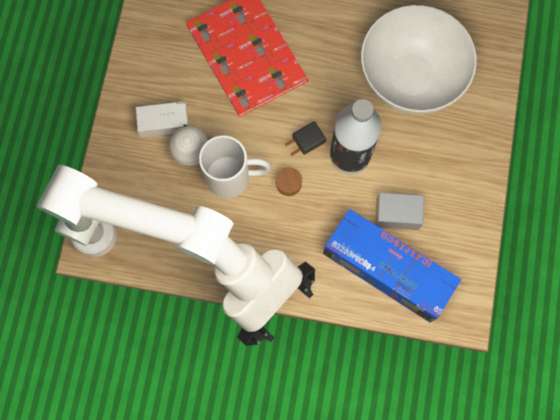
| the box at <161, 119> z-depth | 1.32 metres |
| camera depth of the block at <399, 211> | 1.27 metres |
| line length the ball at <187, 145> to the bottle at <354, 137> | 0.28 metres |
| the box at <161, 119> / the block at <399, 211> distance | 0.42 metres |
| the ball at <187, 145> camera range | 1.28 metres |
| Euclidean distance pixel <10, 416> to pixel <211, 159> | 1.03 metres |
